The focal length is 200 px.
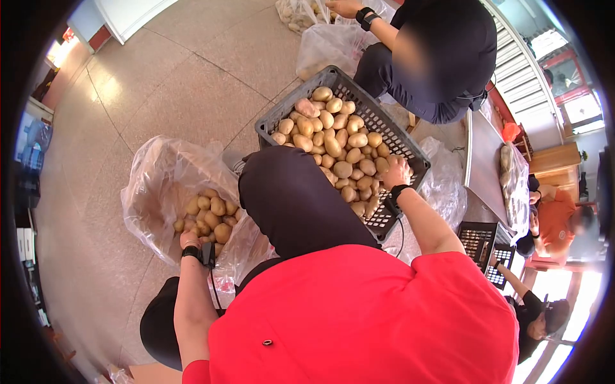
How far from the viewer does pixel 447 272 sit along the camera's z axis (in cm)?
20.7

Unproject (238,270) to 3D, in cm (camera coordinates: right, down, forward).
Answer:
(-22.7, 22.8, 54.6)

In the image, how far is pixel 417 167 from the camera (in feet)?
2.004

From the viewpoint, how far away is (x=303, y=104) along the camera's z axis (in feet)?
1.804

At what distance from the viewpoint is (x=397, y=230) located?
2.754 feet

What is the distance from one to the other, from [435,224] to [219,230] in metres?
0.619

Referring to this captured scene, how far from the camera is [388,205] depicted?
0.545 m

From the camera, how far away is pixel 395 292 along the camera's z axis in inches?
7.54

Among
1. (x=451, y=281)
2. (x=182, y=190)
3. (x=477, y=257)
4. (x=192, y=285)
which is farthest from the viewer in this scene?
(x=477, y=257)

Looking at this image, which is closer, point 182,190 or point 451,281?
point 451,281

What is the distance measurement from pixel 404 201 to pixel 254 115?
2.141ft

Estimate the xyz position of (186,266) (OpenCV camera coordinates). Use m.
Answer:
(-0.294, 0.165, 0.372)

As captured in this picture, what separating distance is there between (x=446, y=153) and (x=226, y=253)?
3.451 feet

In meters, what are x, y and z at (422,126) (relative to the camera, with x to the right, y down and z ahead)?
(0.628, -0.395, 0.944)

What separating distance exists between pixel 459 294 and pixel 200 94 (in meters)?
1.036

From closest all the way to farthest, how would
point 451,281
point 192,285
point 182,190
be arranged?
point 451,281, point 192,285, point 182,190

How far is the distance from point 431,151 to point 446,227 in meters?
0.637

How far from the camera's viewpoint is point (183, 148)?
503 millimetres

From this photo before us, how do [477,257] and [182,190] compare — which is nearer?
[182,190]

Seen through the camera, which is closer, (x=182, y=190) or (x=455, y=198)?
(x=182, y=190)

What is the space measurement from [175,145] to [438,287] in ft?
2.304

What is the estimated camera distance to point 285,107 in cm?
53.4

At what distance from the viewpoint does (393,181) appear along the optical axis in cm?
53.5
